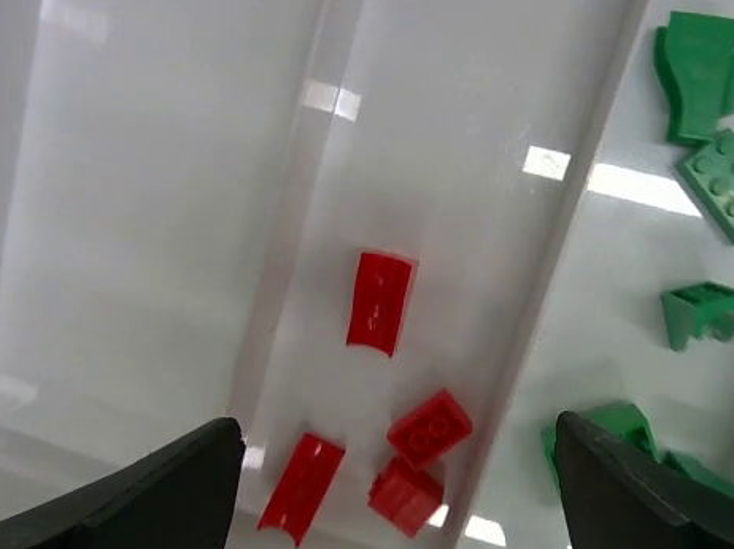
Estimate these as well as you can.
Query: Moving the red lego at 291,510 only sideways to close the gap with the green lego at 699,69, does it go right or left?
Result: Right.
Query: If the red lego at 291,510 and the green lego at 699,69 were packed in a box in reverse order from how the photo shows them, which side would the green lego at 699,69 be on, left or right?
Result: Left.
